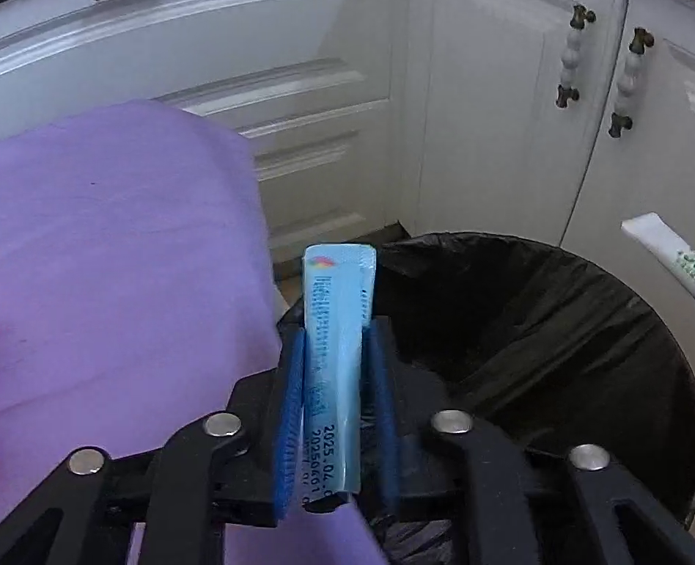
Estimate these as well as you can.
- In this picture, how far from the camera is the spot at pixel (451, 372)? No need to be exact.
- 35 centimeters.
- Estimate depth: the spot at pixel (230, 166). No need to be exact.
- 31 centimeters.
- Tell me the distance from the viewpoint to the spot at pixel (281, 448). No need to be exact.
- 8 centimeters.
